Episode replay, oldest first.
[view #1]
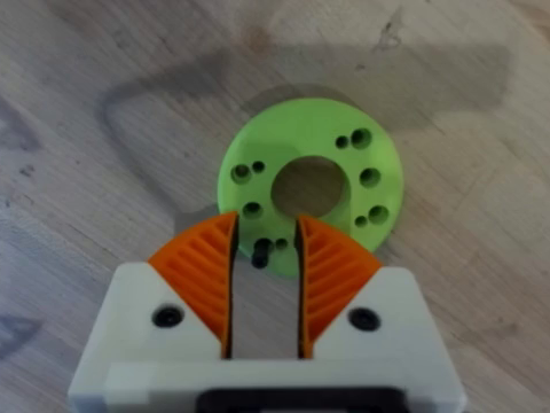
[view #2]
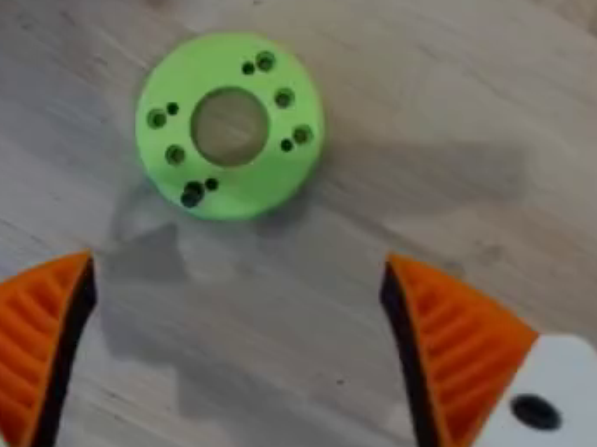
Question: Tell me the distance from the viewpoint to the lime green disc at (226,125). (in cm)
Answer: 31.1 cm

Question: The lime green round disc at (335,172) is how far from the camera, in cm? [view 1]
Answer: 21.4 cm

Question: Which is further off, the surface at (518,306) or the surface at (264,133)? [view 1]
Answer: the surface at (518,306)

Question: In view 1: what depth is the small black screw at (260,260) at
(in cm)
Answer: 19.5 cm

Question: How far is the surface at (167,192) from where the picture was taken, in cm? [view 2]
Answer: 29.5 cm

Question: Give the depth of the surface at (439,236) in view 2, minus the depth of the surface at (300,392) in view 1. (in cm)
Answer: 22.2 cm

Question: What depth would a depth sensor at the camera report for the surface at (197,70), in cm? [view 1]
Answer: 19.8 cm

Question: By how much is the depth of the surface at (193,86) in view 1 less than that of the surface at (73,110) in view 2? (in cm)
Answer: 10.5 cm

